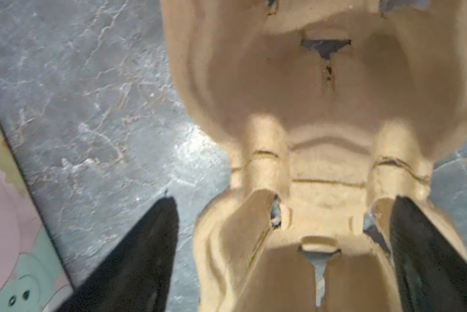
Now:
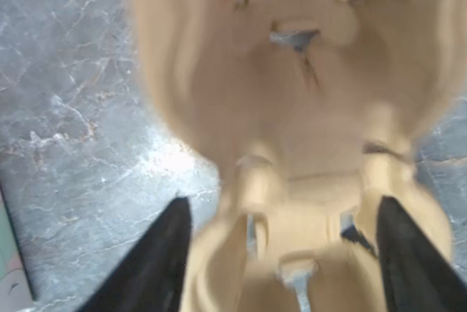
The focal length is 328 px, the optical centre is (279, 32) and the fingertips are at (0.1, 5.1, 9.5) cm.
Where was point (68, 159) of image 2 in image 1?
[101, 182]
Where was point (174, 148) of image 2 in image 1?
[204, 164]
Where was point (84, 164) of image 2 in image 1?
[118, 185]
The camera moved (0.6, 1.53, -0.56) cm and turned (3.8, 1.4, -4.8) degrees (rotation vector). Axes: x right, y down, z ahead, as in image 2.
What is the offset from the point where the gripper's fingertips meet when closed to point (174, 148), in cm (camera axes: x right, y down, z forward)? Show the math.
In image 1: (204, 164)
Lens distortion: small
With the camera's turn undone = (204, 164) rotated by (-3.8, -1.4, 4.8) degrees = (181, 184)
Disparity in y = 184 - 148 = 36 px
Pixels from centre = 184 - 32 = 152 px
Depth = (focal length * move down - pixels from centre * move ahead) / disparity = (328 * 1.53 - 152 * (-0.56)) / 36 = (501.84 - (-85.12)) / 36 = 586.96 / 36 = 16.3 cm
Right of the camera ~ -5.3 cm
Down from the camera ~ 5.4 cm
From the fingertips = (right, down, depth) - fingertips = (-5.3, 5.4, 16.3) - (0.1, 5.1, 9.5) = (-5.4, 0.3, 6.8) cm
If I closed now, would that point be between the fingertips? no
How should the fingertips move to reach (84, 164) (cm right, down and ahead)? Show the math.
In image 1: (118, 185)
Lens distortion: small
With the camera's turn undone = (118, 185) rotated by (-3.8, -1.4, 4.8) degrees = (89, 199)
Disparity in y = 199 - 164 = 35 px
Pixels from centre = 199 - 32 = 167 px
Depth = (focal length * move down - pixels from centre * move ahead) / disparity = (328 * 1.53 - 167 * (-0.56)) / 35 = (501.84 - (-93.52)) / 35 = 595.36 / 35 = 17.0 cm
Right of the camera ~ -10.2 cm
Down from the camera ~ 6.4 cm
From the fingertips = (right, down, depth) - fingertips = (-10.2, 6.4, 17.0) - (0.1, 5.1, 9.5) = (-10.3, 1.3, 7.5) cm
If I closed now, would that point be between the fingertips? no
